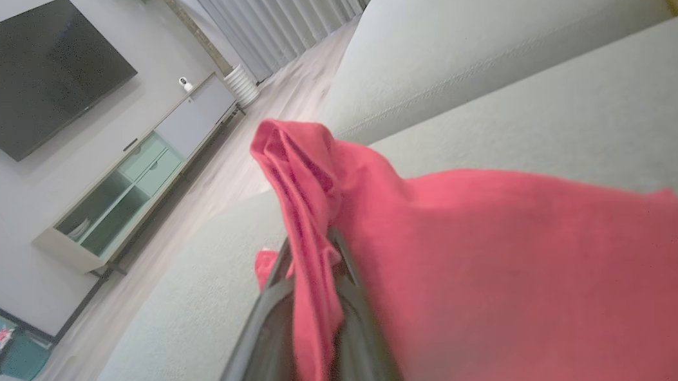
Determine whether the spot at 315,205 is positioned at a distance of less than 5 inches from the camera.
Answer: Yep
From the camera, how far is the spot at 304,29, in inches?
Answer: 142.7 inches
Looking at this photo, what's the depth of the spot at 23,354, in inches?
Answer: 61.1 inches
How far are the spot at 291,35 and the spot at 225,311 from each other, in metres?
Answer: 3.891 metres
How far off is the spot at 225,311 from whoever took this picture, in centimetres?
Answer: 31.1 centimetres
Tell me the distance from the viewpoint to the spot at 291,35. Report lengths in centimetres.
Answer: 368.6 centimetres
